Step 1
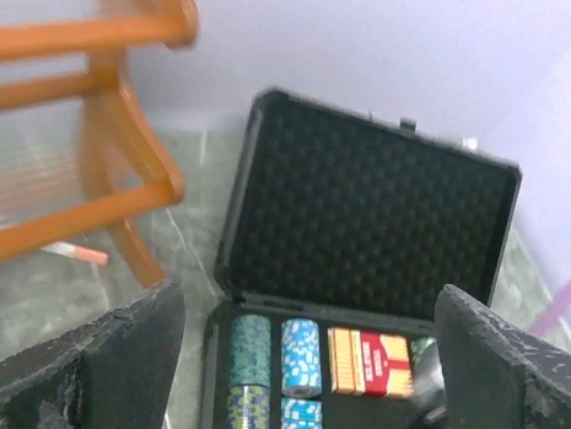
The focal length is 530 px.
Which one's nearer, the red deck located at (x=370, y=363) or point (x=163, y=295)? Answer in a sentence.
Between the red deck located at (x=370, y=363) and point (x=163, y=295), the lens is nearest to point (x=163, y=295).

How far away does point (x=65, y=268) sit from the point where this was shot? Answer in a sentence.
The range from the camera to point (x=65, y=268) is 54.0 cm.

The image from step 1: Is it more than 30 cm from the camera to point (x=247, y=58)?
yes

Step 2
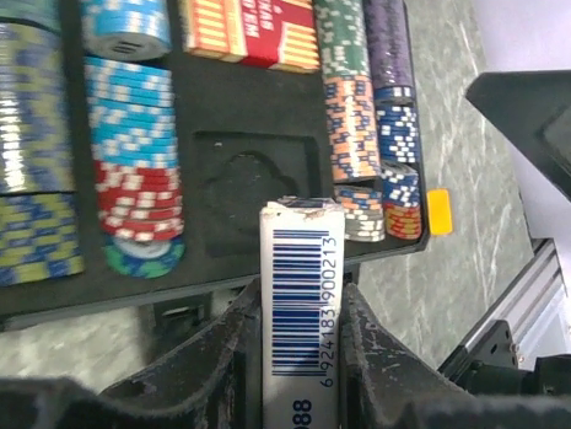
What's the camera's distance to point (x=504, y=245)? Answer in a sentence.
Along the camera's viewing axis, point (x=504, y=245) is 61.8 cm out.

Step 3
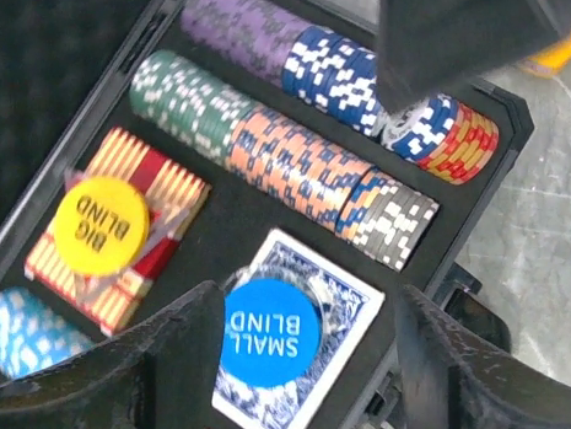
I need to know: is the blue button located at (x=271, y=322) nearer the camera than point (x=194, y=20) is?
yes

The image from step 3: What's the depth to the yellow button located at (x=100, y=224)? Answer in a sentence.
The distance between the camera and the yellow button located at (x=100, y=224) comes out to 26.8 cm.

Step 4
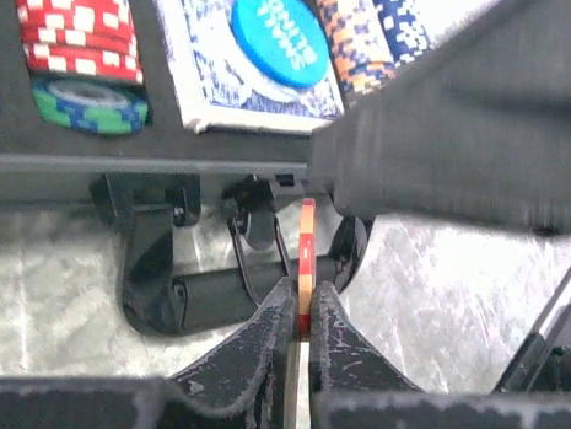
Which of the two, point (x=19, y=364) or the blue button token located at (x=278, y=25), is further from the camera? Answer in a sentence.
Measured from the camera, the farther of point (x=19, y=364) and the blue button token located at (x=278, y=25) is the blue button token located at (x=278, y=25).

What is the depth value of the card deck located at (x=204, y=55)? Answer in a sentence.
The picture puts the card deck located at (x=204, y=55) at a depth of 22.1 cm.

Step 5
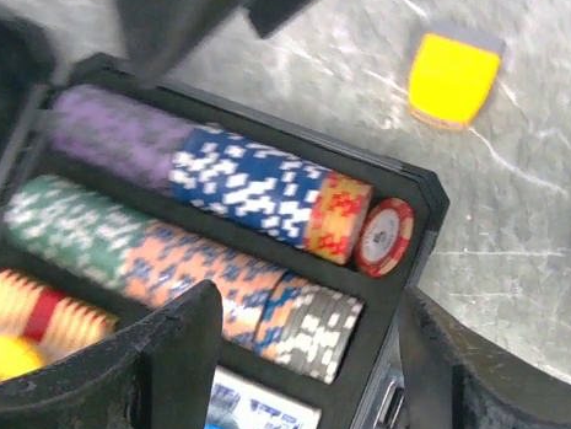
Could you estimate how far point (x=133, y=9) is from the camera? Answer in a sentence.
From where the picture was taken, point (x=133, y=9) is about 16.4 cm away.

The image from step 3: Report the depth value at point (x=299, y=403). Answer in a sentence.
Measured from the camera, point (x=299, y=403) is 24.9 cm away.

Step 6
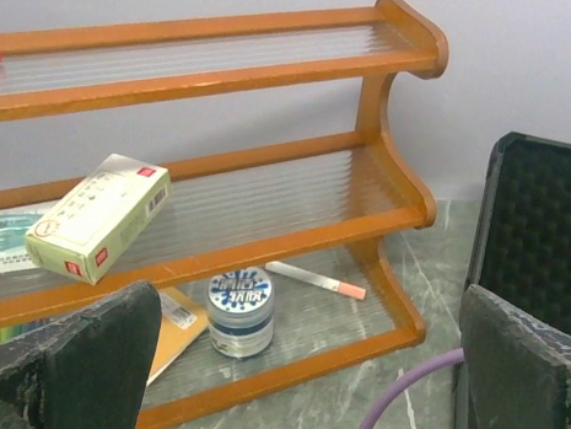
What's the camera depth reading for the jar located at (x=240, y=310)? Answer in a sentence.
The depth of the jar located at (x=240, y=310) is 47.8 cm.

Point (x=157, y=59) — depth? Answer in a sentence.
In this image, the depth of point (x=157, y=59) is roughly 39.9 cm.

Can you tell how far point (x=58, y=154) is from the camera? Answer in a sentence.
Relative to the camera, point (x=58, y=154) sits at a depth of 69.3 cm.

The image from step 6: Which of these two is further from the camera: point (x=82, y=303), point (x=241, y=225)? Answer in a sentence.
Looking at point (x=82, y=303) and point (x=241, y=225), the one further back is point (x=241, y=225).

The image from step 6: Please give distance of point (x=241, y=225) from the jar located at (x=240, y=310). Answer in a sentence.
The actual distance between point (x=241, y=225) and the jar located at (x=240, y=310) is close to 7.7 cm.

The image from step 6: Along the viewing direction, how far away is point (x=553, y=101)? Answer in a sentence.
The distance from the camera to point (x=553, y=101) is 65.6 cm.

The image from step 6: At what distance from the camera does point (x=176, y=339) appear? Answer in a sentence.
Seen from the camera, point (x=176, y=339) lies at a depth of 52.5 cm.

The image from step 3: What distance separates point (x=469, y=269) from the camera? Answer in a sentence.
Point (x=469, y=269) appears at a camera distance of 29.8 cm.

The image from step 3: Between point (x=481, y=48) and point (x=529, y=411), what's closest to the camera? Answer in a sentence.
Point (x=481, y=48) and point (x=529, y=411) differ in depth, and the closer of them is point (x=529, y=411).

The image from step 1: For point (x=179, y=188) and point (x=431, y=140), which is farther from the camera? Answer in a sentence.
Between point (x=179, y=188) and point (x=431, y=140), the more distant from the lens is point (x=431, y=140).

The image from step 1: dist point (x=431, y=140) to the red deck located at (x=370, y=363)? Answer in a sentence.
Between point (x=431, y=140) and the red deck located at (x=370, y=363), the distance is 25.4 cm.

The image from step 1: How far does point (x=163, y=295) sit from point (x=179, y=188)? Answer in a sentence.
Measured point to point, point (x=179, y=188) and point (x=163, y=295) are 32.0 cm apart.

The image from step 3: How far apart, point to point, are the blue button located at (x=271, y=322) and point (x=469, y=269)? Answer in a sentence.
The blue button located at (x=271, y=322) and point (x=469, y=269) sit about 12.7 cm from each other.

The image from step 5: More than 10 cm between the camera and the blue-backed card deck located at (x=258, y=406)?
yes

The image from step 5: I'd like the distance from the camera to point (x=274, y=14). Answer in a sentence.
Point (x=274, y=14) has a depth from the camera of 21.9 cm.

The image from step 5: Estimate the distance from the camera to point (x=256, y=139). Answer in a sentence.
The depth at point (x=256, y=139) is 26.3 cm.

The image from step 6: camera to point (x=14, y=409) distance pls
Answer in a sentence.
The z-distance from the camera to point (x=14, y=409) is 8.3 cm.

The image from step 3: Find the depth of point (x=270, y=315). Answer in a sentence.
The distance between the lens and point (x=270, y=315) is 24.3 cm.

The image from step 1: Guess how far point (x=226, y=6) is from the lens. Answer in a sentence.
Point (x=226, y=6) appears at a camera distance of 58.0 cm.

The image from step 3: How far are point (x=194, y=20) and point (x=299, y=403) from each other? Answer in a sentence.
The 3D distance between point (x=194, y=20) and point (x=299, y=403) comes to 20.6 cm.

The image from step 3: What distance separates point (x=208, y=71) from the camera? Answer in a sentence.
The distance between the lens and point (x=208, y=71) is 29.8 cm.

